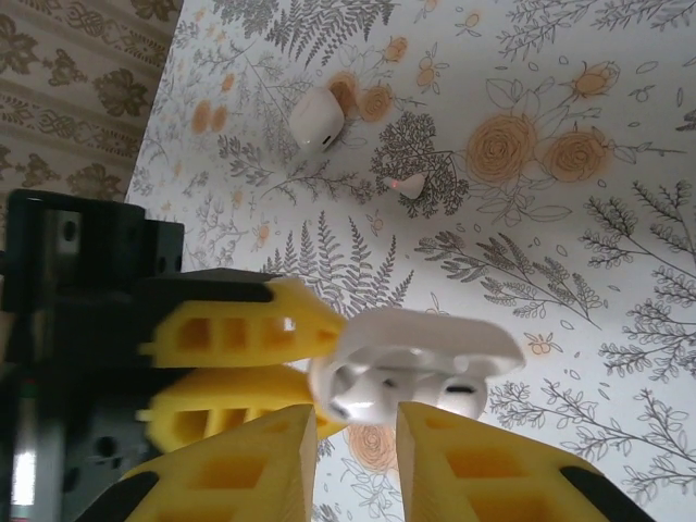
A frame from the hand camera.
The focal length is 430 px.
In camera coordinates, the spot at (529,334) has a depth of 218 mm.
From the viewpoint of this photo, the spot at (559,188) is 217 mm away.
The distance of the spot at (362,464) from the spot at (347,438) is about 19 mm.
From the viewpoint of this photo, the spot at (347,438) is 285 mm away.
